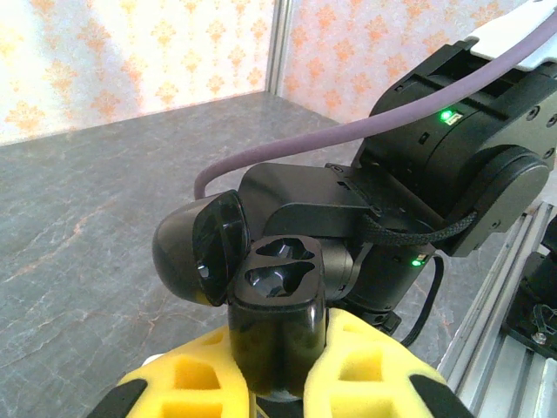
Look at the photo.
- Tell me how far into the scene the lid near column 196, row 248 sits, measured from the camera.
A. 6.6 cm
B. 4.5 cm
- A
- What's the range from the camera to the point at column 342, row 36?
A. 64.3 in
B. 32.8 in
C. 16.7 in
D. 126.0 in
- B
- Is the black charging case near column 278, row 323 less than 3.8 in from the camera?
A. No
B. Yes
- B
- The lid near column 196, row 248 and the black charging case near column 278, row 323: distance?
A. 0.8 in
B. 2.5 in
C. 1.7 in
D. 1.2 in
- A
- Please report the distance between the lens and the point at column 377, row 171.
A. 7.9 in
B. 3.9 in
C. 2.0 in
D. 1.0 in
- A
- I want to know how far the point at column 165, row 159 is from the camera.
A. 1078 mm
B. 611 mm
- B
